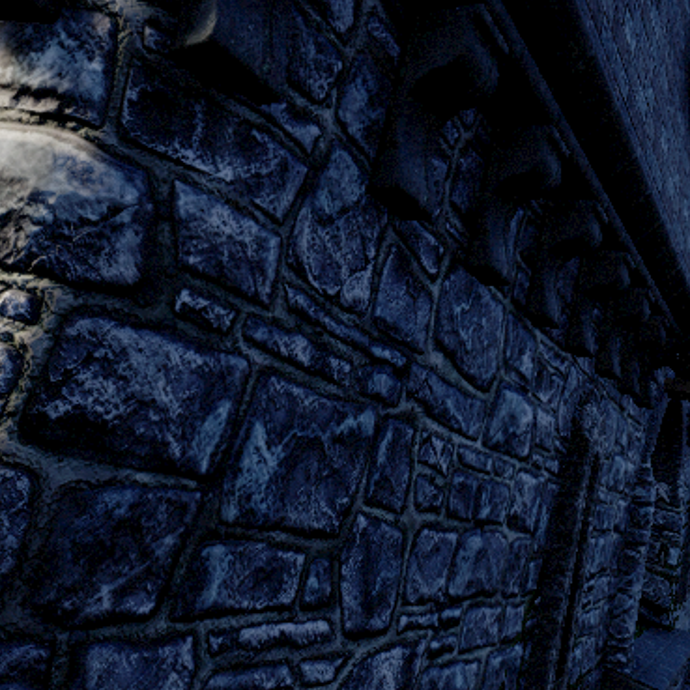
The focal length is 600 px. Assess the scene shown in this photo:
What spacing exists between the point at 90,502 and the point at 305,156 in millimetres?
1362

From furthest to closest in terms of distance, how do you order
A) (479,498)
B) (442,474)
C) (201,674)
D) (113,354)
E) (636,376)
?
(636,376) → (479,498) → (442,474) → (201,674) → (113,354)

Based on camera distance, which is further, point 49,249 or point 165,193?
point 165,193

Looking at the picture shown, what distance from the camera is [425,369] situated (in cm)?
312

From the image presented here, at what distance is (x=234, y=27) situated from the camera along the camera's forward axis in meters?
1.69

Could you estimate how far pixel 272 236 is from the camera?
6.85ft

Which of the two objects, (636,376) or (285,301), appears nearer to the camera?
(285,301)

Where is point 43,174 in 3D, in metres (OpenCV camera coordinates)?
(-0.85, -0.48, 1.62)

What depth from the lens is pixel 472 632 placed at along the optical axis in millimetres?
4085

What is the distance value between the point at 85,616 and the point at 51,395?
0.64 metres

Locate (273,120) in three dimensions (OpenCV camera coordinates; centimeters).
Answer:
(-25, -78, 201)

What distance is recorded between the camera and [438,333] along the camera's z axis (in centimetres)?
318

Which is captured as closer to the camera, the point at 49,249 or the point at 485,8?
the point at 49,249

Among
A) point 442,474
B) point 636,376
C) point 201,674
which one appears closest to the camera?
point 201,674

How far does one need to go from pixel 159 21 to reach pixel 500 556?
3.91 m

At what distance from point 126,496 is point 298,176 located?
1.22 m

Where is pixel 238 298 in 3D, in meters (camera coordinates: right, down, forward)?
(-0.36, -0.16, 2.00)

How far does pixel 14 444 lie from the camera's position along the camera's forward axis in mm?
1604

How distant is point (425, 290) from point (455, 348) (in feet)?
1.64

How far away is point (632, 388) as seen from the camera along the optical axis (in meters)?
6.43

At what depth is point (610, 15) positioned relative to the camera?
355cm

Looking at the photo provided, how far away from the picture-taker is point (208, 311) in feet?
6.26

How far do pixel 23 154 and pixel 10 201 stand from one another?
144 millimetres
